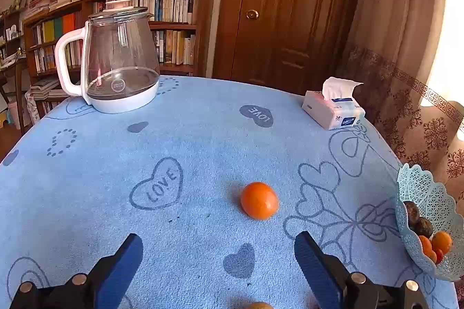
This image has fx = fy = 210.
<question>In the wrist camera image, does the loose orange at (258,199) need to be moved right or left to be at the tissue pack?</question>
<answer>Right.</answer>
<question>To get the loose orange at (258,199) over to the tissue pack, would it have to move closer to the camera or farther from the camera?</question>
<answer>Farther.</answer>
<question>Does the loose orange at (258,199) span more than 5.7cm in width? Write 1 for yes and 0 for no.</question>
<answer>0</answer>
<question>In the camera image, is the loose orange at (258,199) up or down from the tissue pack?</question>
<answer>Down.</answer>
